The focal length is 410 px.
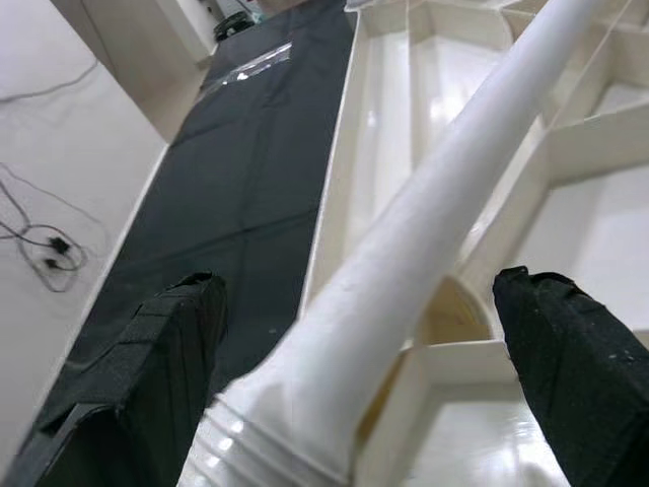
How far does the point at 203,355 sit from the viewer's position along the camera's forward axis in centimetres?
9.2

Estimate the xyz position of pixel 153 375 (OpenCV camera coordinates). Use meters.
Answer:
(-0.028, 0.022, 0.066)

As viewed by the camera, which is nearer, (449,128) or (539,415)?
(539,415)

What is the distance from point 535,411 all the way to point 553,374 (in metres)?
0.01

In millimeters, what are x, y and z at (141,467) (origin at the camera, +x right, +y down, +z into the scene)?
(-29, 36, 64)

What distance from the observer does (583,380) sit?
0.07 meters

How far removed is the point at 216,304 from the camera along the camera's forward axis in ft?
0.33

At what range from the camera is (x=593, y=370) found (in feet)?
0.22

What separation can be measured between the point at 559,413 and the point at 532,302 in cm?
2.1

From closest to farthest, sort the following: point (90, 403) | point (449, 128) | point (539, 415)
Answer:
point (90, 403) < point (539, 415) < point (449, 128)

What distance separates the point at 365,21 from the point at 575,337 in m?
0.47

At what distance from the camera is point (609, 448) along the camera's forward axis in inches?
2.52

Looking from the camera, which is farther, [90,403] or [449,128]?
[449,128]

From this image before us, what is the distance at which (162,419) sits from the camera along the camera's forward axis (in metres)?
0.07

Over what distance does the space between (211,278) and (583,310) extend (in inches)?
3.20

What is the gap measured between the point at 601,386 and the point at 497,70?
186mm

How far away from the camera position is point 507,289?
9.8cm

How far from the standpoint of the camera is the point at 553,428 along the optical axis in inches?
3.17

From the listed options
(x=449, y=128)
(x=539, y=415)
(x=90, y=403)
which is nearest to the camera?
(x=90, y=403)

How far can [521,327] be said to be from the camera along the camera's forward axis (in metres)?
0.09

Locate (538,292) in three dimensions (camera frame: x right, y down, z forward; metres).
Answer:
(0.045, 0.011, 0.085)
